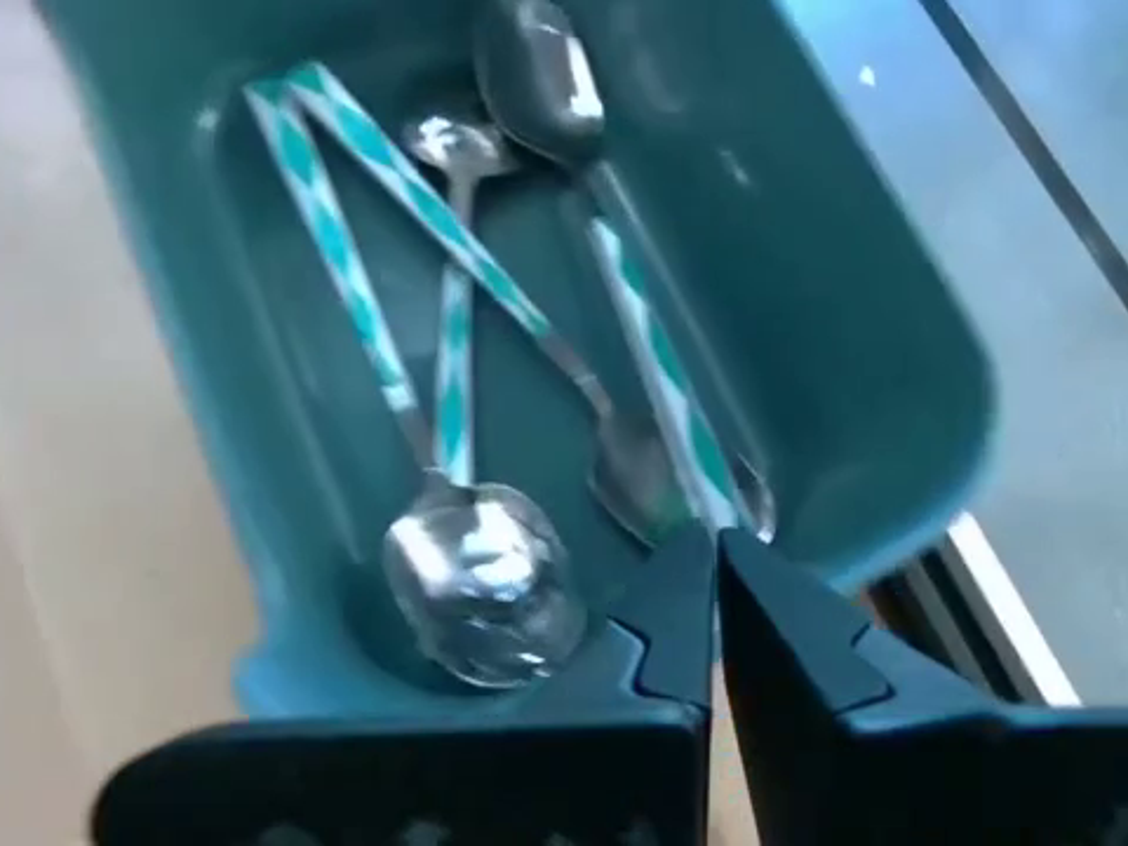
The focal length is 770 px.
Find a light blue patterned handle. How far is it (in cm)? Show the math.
Location: (323, 95)
Endpoints: (296, 67), (541, 337)
Span in the image = √((541 - 296)² + (337 - 67)²) = 365 px
Physical span ≈ 9.3 cm
Depth = focal length × physical span / span in the image = 770 × 9.3 / 365 = 19.6 cm
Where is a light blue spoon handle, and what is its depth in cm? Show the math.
Location: (285, 132)
Endpoints: (262, 81), (429, 449)
Span in the image = √((429 - 262)² + (449 - 81)²) = 404 px
Physical span ≈ 10.4 cm
Depth = focal length × physical span / span in the image = 770 × 10.4 / 404 = 19.8 cm
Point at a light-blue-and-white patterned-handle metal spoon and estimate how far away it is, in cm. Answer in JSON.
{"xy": [473, 553], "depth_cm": 15.8}
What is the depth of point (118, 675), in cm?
16.3
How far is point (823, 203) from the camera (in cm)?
17.4
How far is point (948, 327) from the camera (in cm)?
15.5
